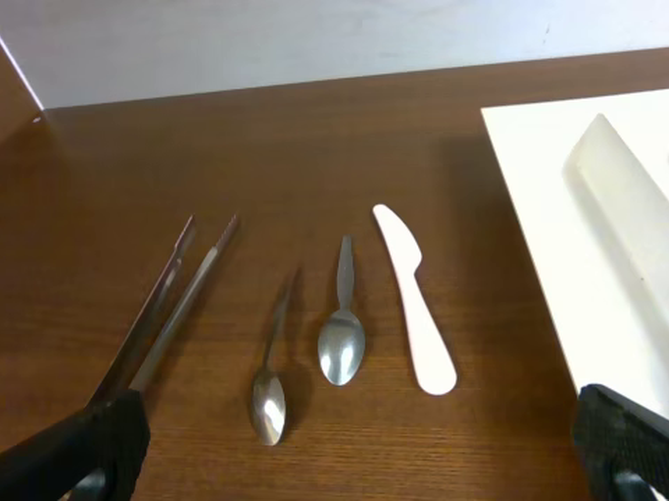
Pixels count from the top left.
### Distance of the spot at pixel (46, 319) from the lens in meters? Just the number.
0.349

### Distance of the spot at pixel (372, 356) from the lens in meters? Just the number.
0.274

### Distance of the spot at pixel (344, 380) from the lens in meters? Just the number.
0.264

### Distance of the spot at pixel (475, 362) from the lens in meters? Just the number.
0.259

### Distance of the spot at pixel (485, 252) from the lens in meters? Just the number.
0.322

